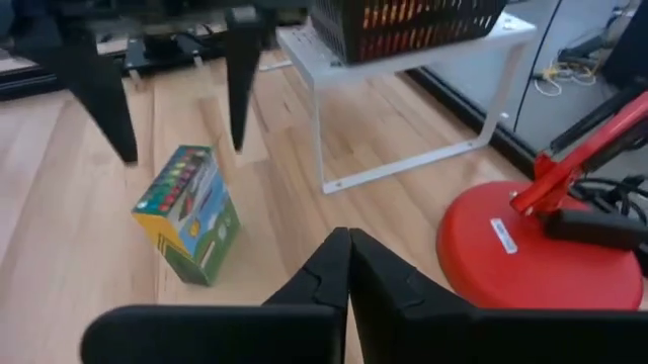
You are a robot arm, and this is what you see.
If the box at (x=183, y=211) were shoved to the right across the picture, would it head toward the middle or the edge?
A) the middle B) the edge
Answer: A) the middle
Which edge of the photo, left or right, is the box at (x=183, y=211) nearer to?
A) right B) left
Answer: B) left
